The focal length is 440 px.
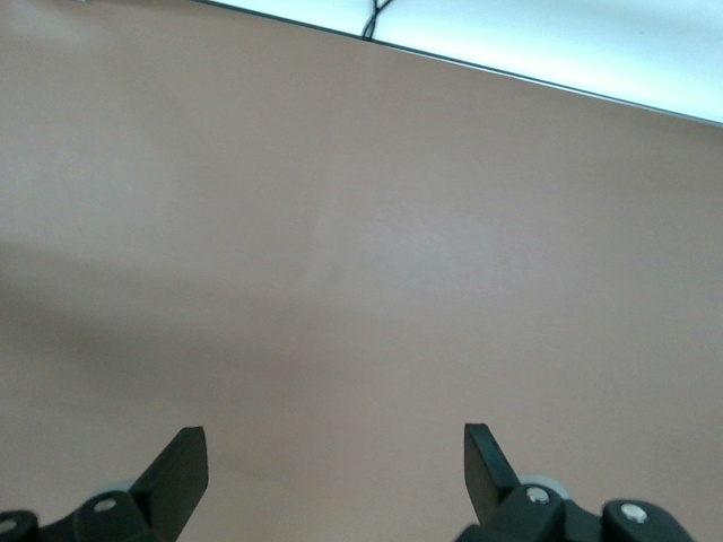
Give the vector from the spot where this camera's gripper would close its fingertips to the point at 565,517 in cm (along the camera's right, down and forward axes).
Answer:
(5.6, -0.4, -6.6)

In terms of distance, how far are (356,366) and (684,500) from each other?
53.6cm

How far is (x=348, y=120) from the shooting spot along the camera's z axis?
0.648 metres

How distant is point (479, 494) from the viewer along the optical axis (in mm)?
129

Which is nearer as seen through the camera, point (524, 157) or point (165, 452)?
point (165, 452)

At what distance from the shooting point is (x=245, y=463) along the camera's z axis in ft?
2.156

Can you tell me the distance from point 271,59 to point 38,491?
29.12 inches

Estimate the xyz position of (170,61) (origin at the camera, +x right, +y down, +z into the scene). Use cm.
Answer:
(-29.0, -31.6, 64.7)

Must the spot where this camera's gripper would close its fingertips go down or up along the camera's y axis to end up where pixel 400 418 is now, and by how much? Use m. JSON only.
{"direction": "down", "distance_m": 0.159}

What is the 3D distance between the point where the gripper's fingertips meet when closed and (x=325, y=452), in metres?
0.539

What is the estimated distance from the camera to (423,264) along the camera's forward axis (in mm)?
653

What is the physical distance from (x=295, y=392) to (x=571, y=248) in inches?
18.33

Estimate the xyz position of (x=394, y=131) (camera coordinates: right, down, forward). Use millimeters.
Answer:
(45, -210, 648)

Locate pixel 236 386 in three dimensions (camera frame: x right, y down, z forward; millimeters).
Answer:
(-192, 171, 656)

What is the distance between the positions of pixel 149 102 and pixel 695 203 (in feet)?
2.724

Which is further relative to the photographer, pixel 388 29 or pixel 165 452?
pixel 388 29

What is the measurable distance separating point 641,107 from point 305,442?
2.340 ft

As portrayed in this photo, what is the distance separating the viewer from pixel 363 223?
25.64 inches

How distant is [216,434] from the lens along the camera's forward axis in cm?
65.6

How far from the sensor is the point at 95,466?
656 millimetres

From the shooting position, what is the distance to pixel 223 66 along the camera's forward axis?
64.7cm

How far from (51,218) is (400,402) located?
0.594m

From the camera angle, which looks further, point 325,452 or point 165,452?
point 325,452

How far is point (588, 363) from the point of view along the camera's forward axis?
25.77 inches

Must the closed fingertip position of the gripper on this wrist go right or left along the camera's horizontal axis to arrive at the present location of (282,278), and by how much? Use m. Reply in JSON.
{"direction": "left", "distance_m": 0.110}
